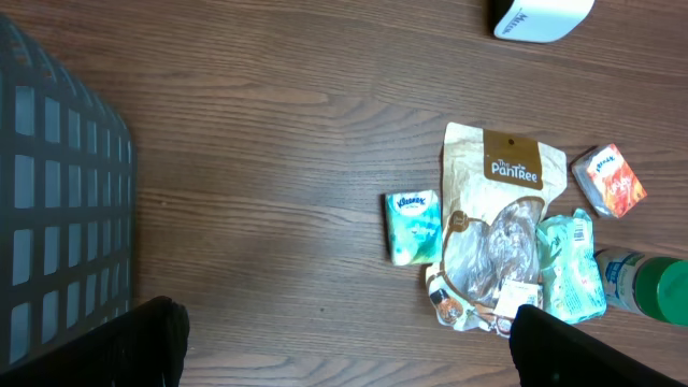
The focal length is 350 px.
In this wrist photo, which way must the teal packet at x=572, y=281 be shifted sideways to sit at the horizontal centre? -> left
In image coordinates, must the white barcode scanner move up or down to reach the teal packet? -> down
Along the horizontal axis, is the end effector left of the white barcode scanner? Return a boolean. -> true
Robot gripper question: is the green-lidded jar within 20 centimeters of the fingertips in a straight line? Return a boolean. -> false
